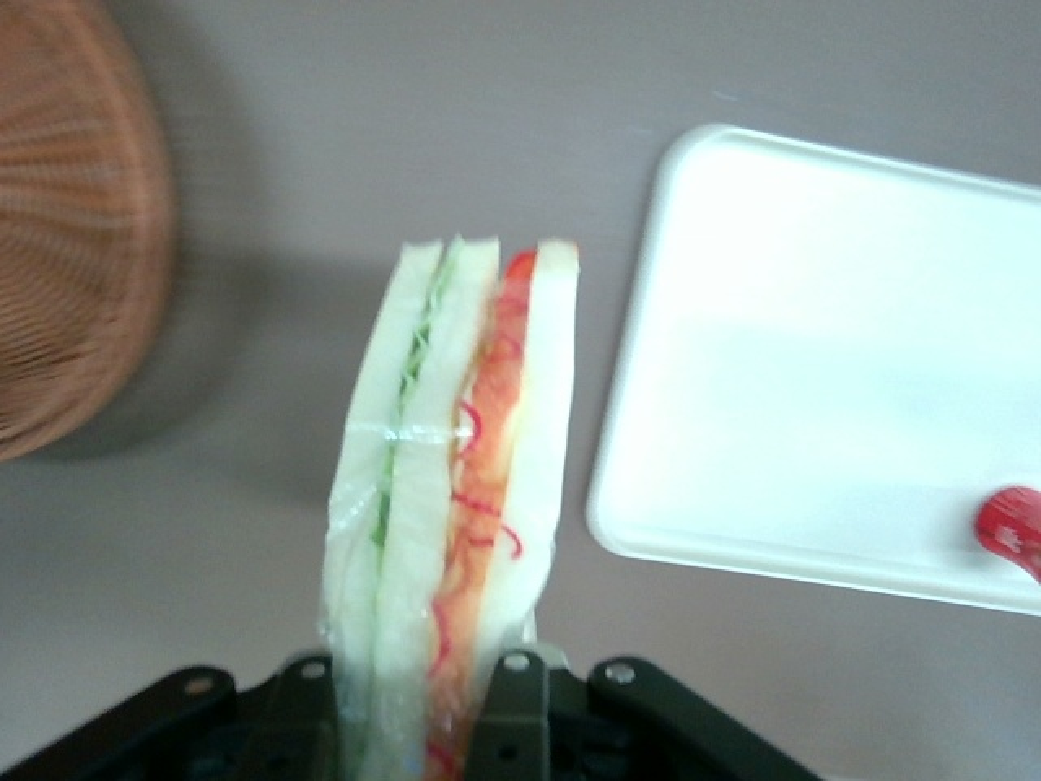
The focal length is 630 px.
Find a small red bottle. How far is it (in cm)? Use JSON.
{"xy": [1012, 524], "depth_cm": 40.2}
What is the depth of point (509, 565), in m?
0.123
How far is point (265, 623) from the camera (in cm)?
43.1
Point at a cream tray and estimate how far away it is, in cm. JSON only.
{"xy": [814, 375], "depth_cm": 38.9}
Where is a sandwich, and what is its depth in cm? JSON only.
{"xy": [456, 488], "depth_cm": 12.6}
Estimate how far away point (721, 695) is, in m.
0.457
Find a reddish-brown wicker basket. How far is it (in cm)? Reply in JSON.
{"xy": [65, 244], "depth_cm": 34.4}
